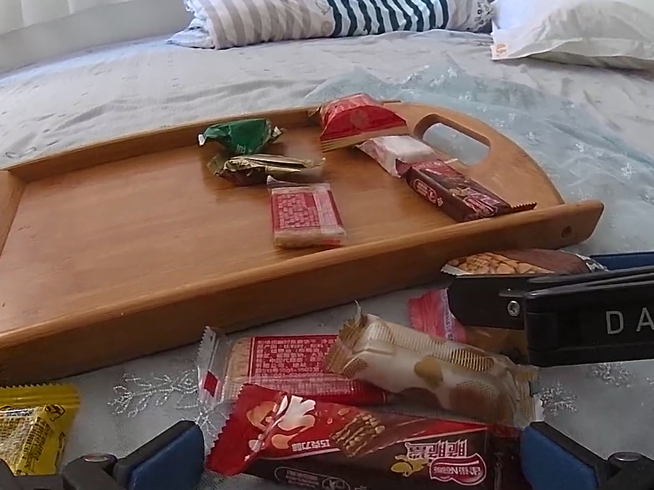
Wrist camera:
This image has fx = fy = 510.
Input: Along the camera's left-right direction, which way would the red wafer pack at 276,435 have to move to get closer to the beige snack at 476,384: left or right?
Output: Right.
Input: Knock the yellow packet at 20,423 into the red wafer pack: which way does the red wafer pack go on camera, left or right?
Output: Right.
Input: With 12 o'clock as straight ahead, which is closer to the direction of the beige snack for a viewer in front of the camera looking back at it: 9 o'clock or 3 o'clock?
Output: 9 o'clock.
